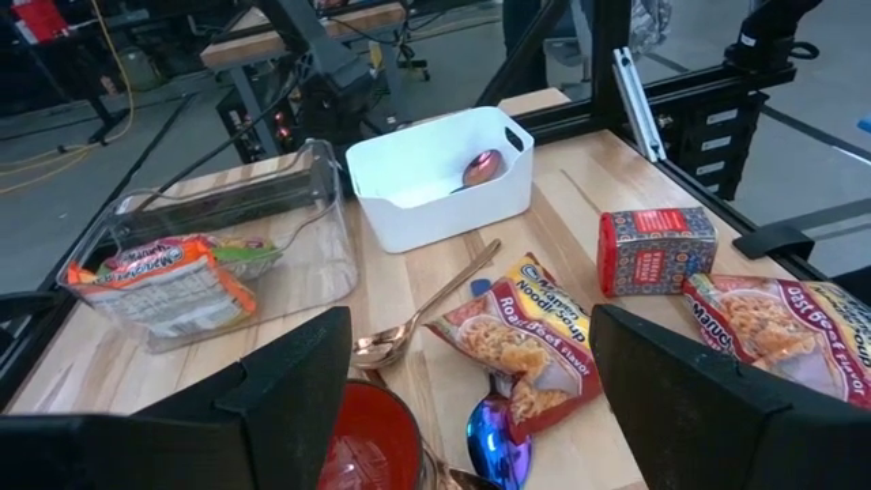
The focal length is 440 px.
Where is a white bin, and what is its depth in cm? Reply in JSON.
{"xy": [442, 183], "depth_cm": 58.1}
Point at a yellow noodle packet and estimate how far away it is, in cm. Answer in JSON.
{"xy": [521, 338], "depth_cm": 30.9}
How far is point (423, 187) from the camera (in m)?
0.582
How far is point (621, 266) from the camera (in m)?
0.363
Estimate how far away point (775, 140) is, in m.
2.063
